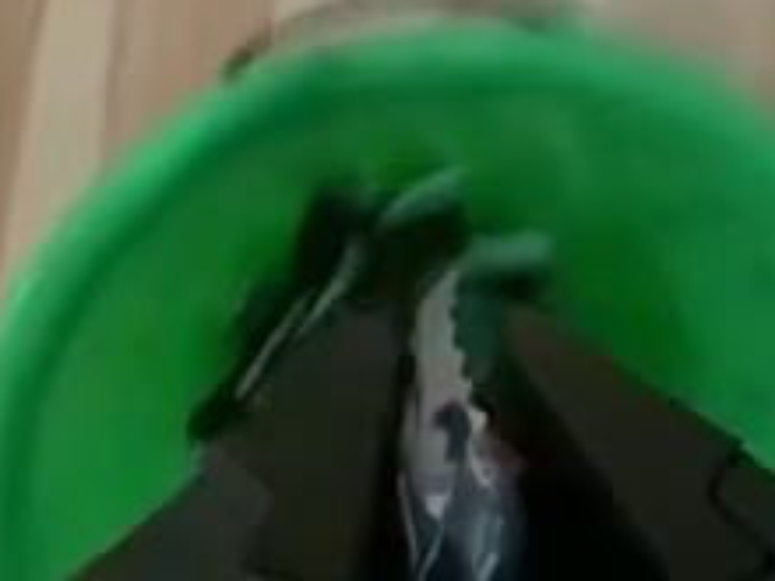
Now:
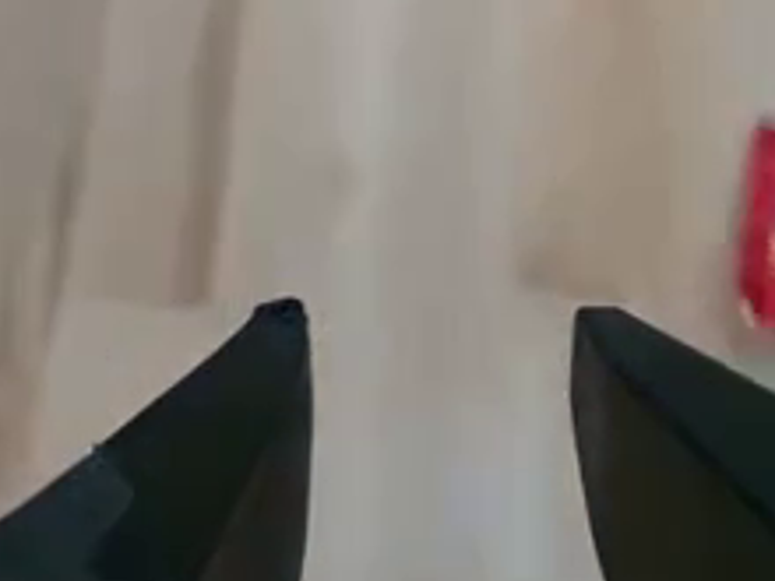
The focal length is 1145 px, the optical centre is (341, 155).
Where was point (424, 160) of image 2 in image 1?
out of view
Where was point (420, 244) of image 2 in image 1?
out of view
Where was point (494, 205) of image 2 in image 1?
out of view
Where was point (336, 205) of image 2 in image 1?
out of view
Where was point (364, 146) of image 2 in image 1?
out of view
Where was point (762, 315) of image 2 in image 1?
out of view
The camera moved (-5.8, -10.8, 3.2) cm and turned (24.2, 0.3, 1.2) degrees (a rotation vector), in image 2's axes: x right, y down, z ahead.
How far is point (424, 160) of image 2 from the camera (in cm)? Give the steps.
In image 1: out of view, so can't triangulate
Estimated depth ≈ 34.7 cm
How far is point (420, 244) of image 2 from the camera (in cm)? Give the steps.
In image 1: out of view, so can't triangulate
Estimated depth ≈ 33.7 cm
